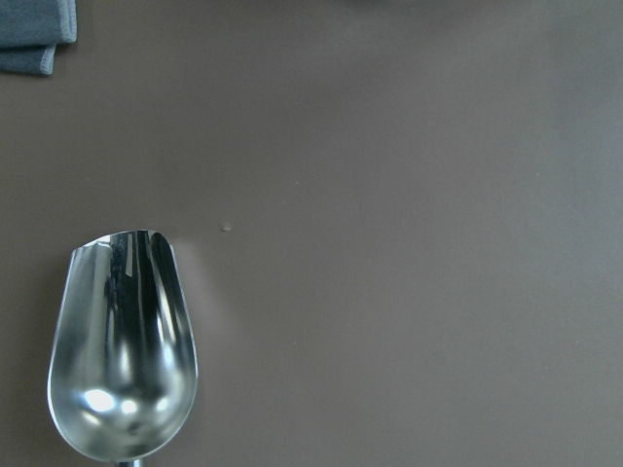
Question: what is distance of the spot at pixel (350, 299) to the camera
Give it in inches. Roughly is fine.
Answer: The spot at pixel (350, 299) sits about 13 inches away.

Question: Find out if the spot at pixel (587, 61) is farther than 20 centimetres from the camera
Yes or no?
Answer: yes

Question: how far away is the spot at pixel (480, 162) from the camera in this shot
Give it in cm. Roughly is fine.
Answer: Looks like 32 centimetres.

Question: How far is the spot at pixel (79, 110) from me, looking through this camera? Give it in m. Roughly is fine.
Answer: About 0.33 metres from the camera.

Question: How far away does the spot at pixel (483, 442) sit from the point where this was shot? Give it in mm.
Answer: The spot at pixel (483, 442) sits about 319 millimetres away.

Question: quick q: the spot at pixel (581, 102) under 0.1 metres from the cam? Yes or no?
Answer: no

